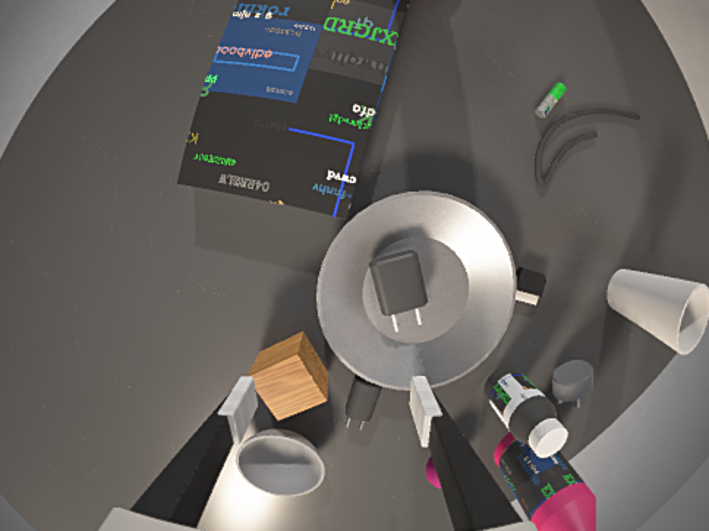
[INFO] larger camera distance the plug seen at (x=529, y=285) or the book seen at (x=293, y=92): the plug
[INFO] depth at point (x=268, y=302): 255 mm
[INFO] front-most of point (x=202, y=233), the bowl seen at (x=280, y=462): point (x=202, y=233)
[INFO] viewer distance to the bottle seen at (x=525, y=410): 213 mm
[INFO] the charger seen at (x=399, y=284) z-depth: 233 mm
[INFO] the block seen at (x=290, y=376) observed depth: 221 mm
